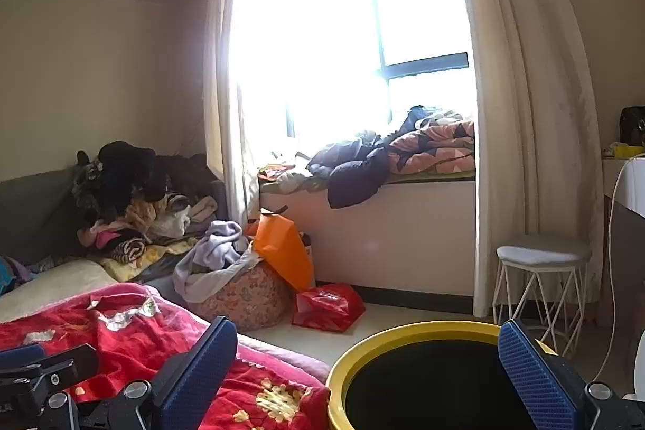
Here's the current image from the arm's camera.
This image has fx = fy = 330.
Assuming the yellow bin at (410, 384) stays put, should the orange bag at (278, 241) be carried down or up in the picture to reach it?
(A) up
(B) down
(B)
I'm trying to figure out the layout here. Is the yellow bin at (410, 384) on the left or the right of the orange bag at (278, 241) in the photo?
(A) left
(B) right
(B)
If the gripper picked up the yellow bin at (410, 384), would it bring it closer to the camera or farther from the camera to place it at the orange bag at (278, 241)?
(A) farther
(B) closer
(A)
